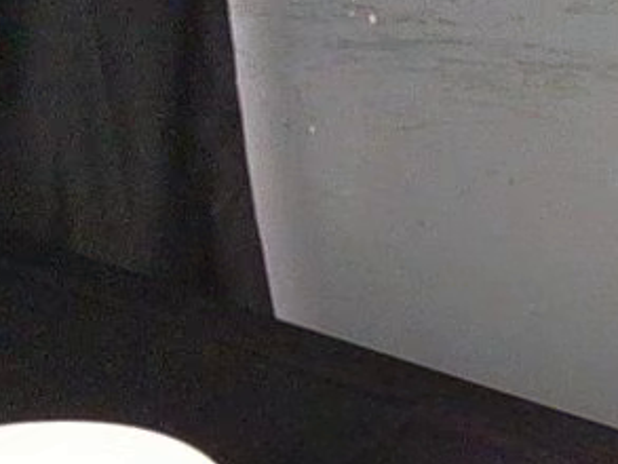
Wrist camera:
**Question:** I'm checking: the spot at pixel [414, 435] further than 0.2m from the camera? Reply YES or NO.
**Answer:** YES

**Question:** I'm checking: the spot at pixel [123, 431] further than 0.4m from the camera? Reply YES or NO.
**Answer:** NO

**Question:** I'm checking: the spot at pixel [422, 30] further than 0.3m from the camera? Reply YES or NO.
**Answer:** YES

